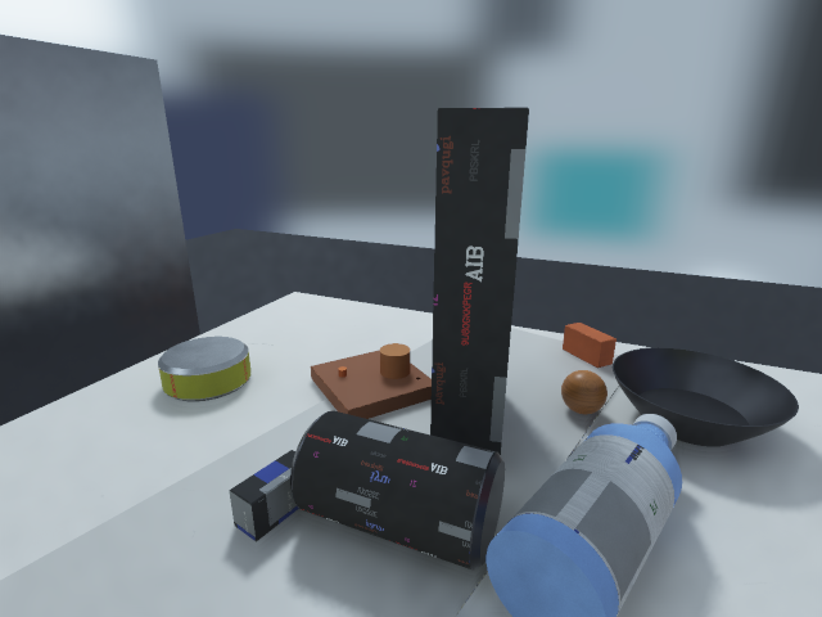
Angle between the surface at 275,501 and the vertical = 0°
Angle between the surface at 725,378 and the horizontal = 52°
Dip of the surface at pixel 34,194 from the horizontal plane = 90°
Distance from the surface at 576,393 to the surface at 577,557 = 22 cm
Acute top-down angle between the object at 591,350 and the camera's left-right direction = 63°
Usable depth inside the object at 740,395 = 3 cm
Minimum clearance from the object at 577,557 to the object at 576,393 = 5 cm
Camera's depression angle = 20°
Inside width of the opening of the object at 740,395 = 14 cm
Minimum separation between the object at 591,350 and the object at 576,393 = 8 cm
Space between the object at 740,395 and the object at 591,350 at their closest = 4 cm
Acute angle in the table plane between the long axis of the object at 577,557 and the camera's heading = 42°
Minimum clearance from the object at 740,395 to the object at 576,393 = 1 cm
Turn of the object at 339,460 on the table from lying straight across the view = 23°
